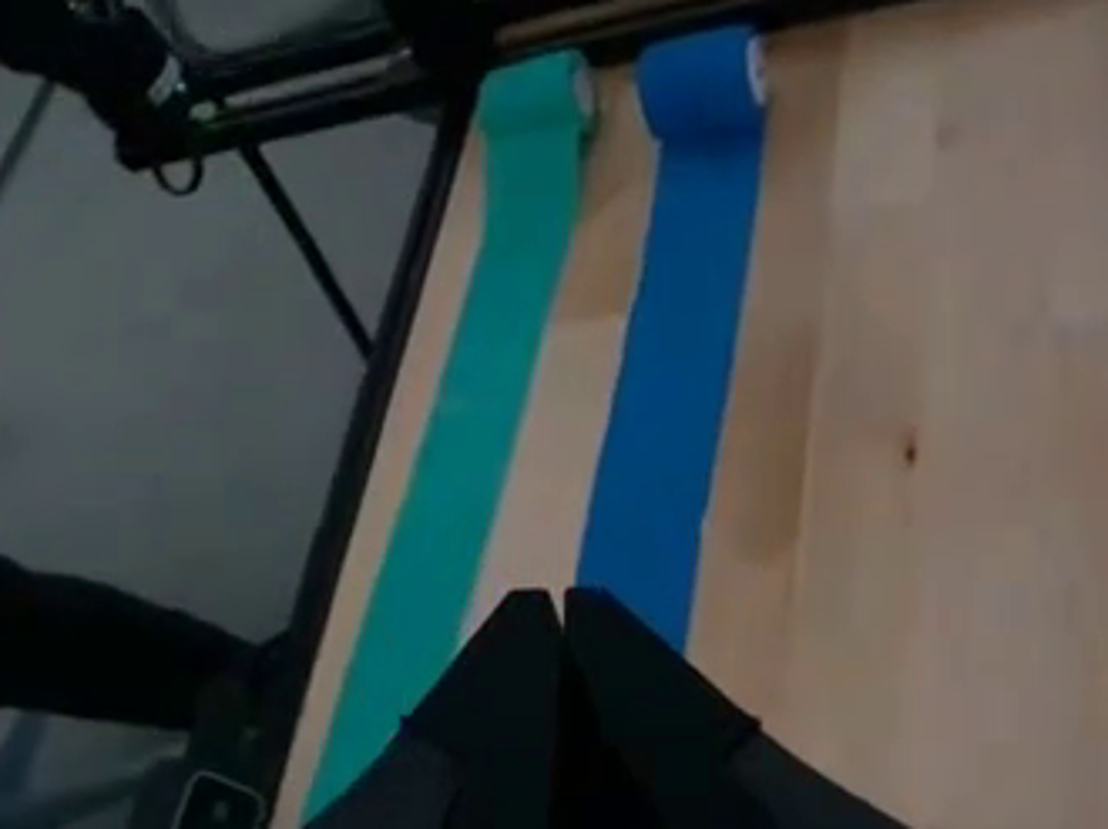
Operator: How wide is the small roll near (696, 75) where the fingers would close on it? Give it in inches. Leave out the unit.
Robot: 2.3
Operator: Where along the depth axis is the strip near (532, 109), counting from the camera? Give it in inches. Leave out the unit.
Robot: 21.6
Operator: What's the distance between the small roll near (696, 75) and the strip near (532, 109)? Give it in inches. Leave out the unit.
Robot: 3.3
